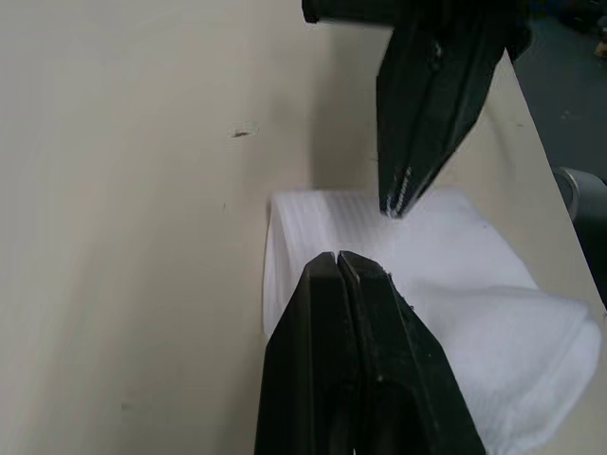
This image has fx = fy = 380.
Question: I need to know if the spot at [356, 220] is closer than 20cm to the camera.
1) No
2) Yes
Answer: 2)

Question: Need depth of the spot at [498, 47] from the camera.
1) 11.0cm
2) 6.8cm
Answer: 1)

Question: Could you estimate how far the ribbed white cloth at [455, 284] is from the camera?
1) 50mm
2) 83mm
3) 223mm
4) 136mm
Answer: 4)

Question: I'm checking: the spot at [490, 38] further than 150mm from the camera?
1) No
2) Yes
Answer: 1)

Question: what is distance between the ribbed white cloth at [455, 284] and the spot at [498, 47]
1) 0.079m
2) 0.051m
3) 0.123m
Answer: 1)

